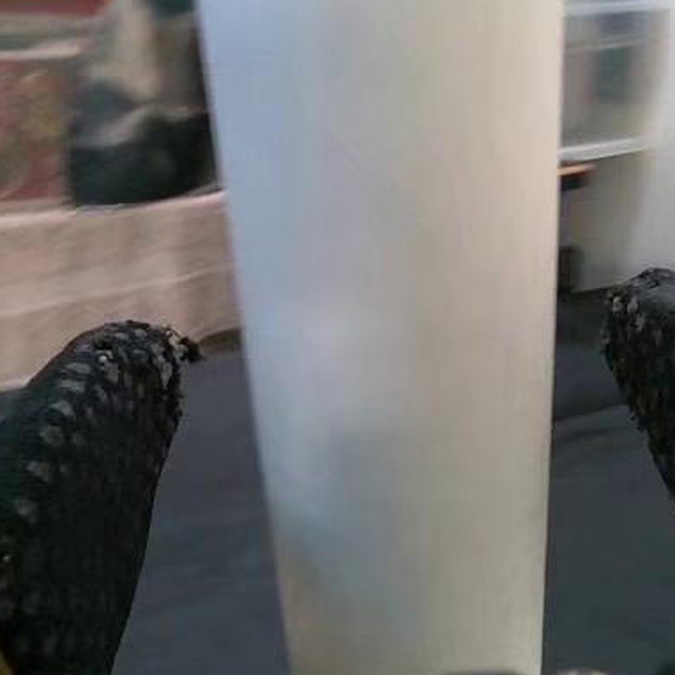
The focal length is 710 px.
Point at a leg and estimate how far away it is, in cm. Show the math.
Position in the image: (384, 294)
Edge pixels: (241, 302), (553, 302)
Apparent span = 553 - 241 = 312 px
Real span: about 3.4 cm
Depth = focal length * real span / apparent span = 710 * 3.4 / 312 = 7.7 cm
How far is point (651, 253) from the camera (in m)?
0.735
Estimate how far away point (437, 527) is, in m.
0.080
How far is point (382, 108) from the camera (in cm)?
6.5
